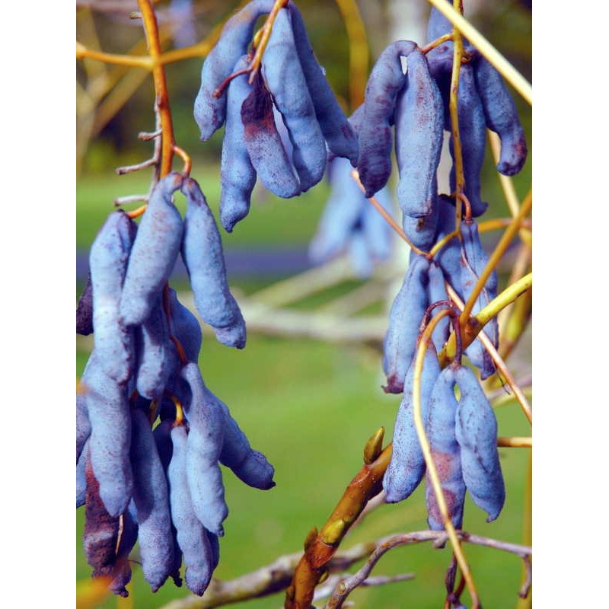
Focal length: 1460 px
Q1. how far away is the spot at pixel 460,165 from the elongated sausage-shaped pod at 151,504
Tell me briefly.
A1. About 9 in apart.

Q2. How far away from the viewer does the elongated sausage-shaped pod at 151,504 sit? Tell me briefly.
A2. 29 in from the camera.

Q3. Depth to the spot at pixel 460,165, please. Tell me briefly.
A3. Close to 30 in.

